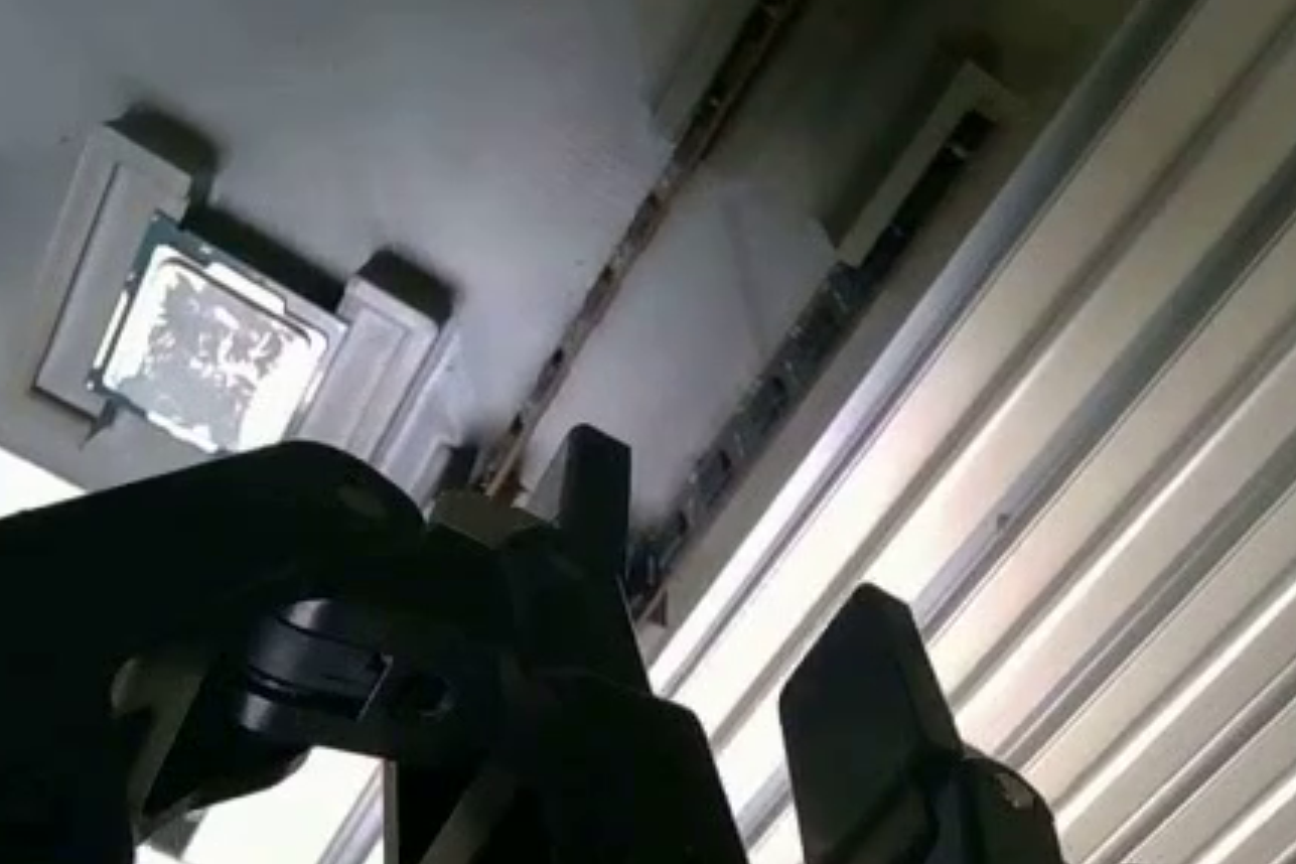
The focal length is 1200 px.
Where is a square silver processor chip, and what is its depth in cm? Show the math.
Position in the image: (216, 354)
Opposite edges: (122, 301), (307, 404)
Size in pixels = √((307 − 122)² + (404 − 301)²) = 212 px
Physical size ≈ 3.6 cm
Depth = focal length × physical size / size in pixels = 1200 × 3.6 / 212 = 20.4 cm
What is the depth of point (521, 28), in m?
0.20
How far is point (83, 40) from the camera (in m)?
0.20
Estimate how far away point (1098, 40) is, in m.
0.20
